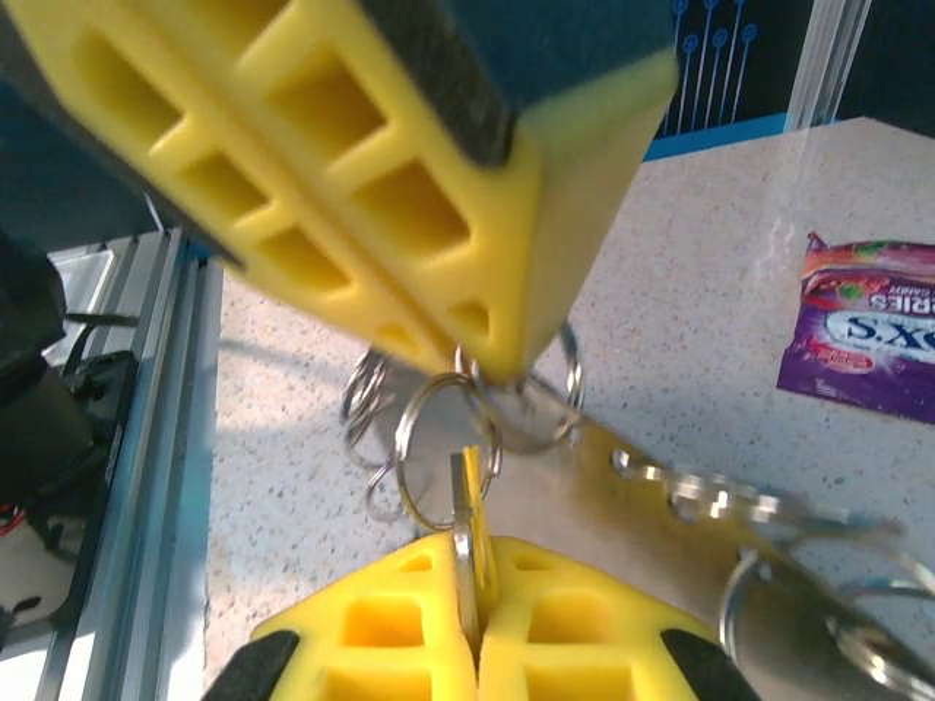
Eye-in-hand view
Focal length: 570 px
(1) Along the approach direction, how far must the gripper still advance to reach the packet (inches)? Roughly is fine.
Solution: 8 inches
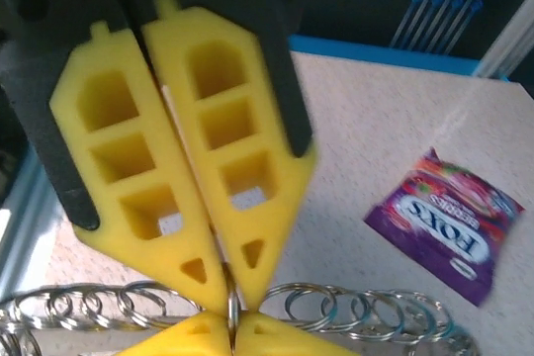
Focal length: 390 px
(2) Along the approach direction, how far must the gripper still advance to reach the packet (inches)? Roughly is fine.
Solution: 11 inches
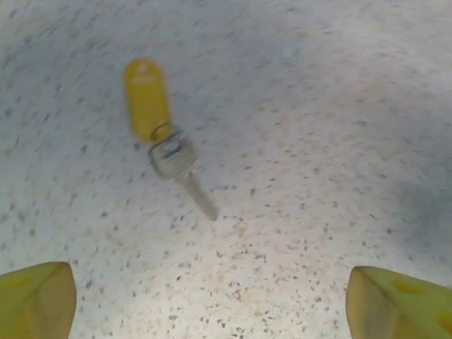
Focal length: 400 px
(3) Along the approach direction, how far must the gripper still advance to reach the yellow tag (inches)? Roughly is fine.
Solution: 6 inches
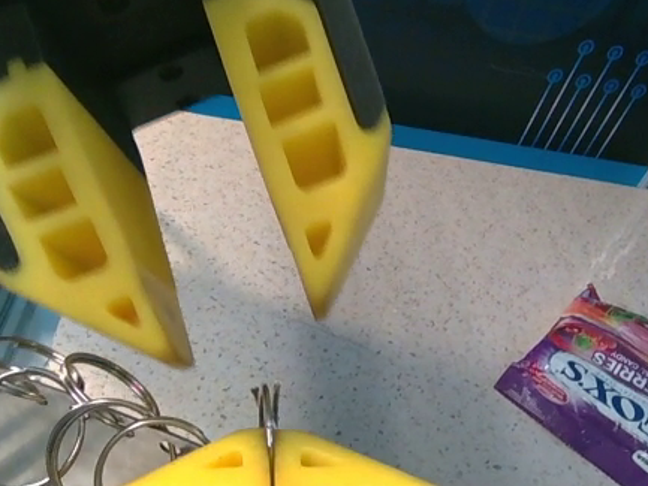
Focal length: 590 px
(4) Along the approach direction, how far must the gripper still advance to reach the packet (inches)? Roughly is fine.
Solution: 10 inches
